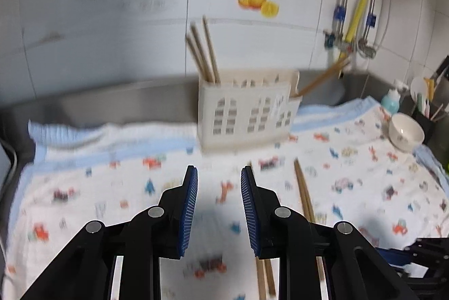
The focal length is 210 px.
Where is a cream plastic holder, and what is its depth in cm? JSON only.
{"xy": [251, 109], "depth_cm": 34.7}
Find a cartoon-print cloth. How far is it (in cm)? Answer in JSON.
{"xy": [359, 179], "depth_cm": 34.1}
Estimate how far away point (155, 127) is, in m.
0.397
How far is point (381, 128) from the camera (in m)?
0.496
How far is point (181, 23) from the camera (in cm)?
35.2
